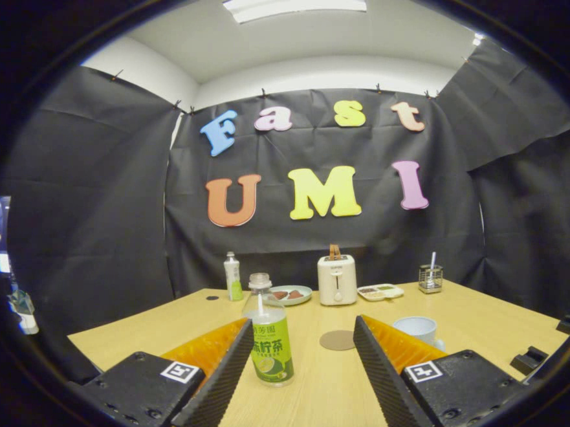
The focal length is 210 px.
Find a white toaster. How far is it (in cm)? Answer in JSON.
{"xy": [336, 269], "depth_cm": 63.8}
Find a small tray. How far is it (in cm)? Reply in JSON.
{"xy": [376, 292], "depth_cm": 69.4}
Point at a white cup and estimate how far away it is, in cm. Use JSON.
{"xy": [417, 325], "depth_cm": 25.8}
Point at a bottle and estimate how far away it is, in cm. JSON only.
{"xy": [264, 311], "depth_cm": 23.7}
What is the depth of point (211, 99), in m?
1.101
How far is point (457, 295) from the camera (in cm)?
52.6
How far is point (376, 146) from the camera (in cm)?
97.1
